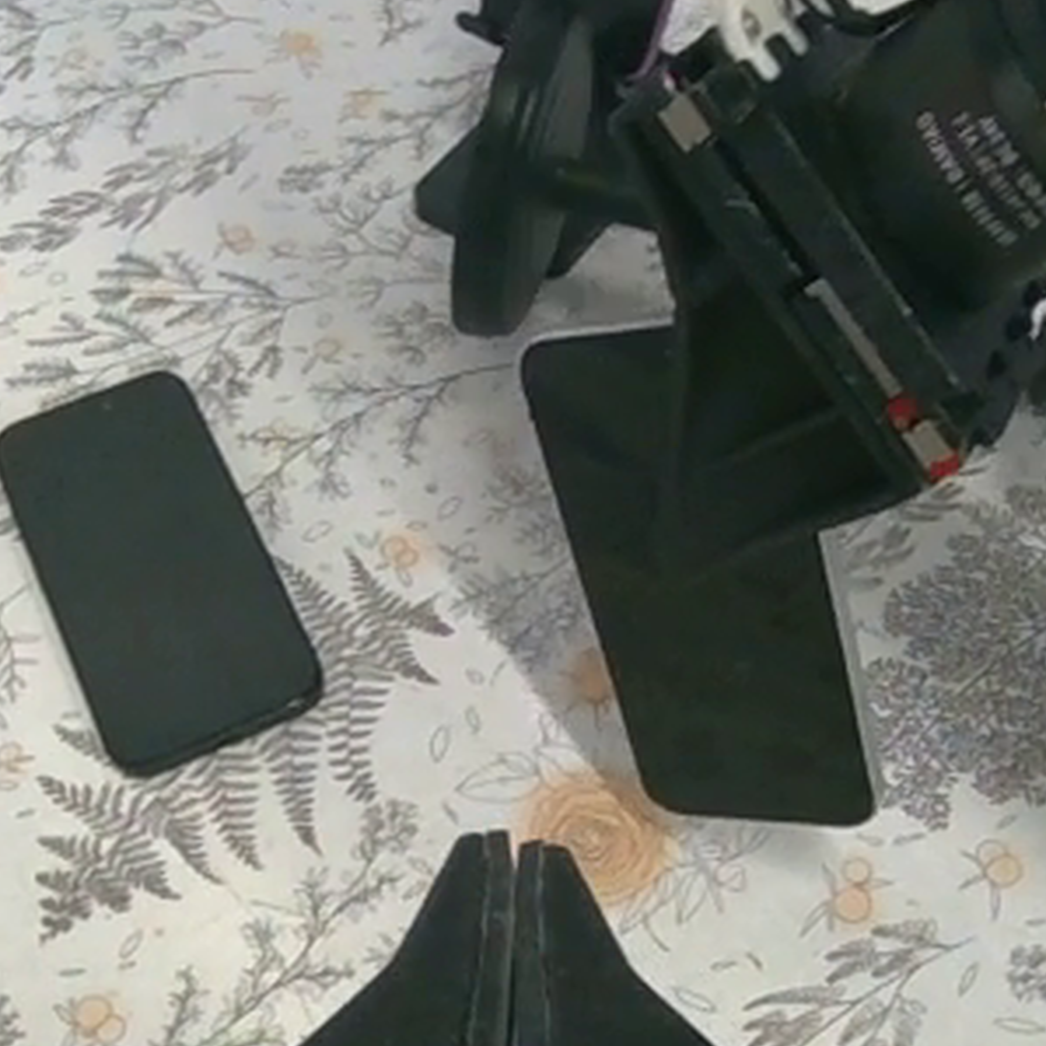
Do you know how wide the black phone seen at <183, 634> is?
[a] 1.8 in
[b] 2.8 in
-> [b]
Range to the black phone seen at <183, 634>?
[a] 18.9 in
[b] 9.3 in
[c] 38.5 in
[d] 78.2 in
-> [a]
